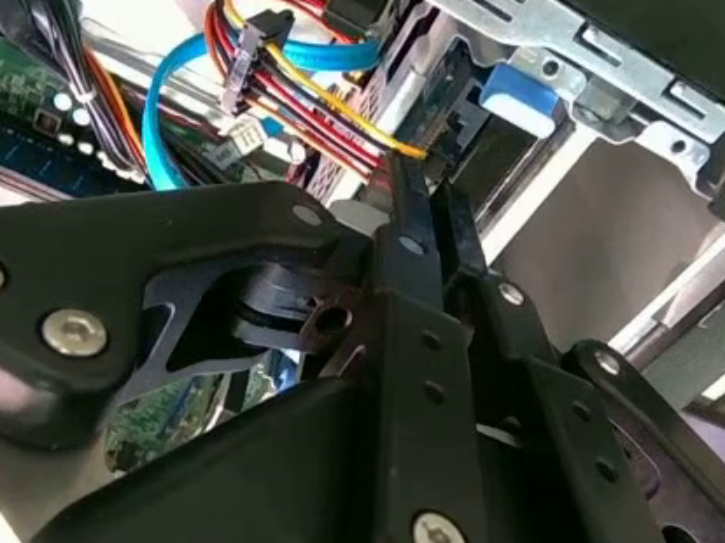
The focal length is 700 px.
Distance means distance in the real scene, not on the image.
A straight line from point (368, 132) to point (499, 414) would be 8 centimetres long.
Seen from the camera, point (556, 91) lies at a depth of 15 centimetres.
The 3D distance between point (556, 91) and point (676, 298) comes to 6 centimetres.
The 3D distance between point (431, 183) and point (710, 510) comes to 9 centimetres.
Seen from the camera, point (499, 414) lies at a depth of 10 centimetres.
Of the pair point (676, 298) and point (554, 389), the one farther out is point (676, 298).
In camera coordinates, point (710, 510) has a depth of 10 centimetres.
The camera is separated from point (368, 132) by 16 centimetres.
